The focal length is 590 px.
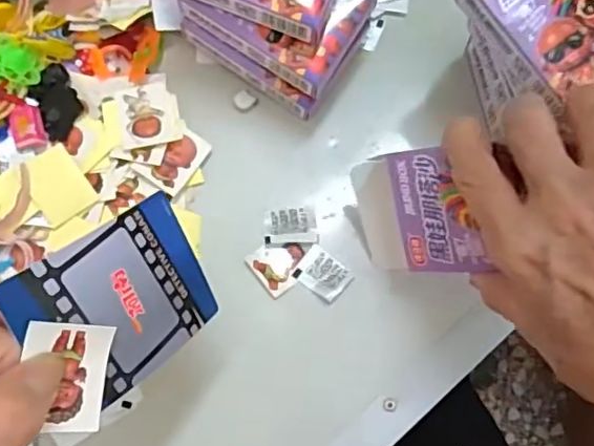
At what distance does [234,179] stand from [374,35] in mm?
130

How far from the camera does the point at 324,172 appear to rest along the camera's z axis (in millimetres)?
360

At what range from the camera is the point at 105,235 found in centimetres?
22.6

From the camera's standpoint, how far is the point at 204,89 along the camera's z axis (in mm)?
378

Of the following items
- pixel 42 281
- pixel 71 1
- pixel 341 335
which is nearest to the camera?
pixel 42 281

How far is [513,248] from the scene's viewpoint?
22.6 centimetres

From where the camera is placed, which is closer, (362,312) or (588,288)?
(588,288)

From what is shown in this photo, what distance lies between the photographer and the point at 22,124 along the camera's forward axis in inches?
13.51

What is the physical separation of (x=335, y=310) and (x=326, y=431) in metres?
0.070

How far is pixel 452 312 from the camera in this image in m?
0.338

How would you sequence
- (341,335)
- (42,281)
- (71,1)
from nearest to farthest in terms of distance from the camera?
(42,281)
(341,335)
(71,1)

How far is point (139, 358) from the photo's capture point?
9.12 inches

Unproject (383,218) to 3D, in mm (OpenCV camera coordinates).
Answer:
(49, -1, 331)

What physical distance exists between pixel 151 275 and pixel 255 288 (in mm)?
107

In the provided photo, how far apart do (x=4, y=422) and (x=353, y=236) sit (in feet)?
0.726

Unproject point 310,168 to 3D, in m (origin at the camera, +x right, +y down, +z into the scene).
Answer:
(0.008, -0.032, 0.360)

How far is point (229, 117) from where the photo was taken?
1.219 ft

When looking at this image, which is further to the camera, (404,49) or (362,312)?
(404,49)

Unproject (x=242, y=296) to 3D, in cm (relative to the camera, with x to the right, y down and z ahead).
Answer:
(-3.1, 4.4, 34.0)

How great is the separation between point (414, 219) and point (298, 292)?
83mm

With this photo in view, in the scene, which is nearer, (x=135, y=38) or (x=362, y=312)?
(x=362, y=312)

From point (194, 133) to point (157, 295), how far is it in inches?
5.81

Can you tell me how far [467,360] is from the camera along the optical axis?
1.087 ft
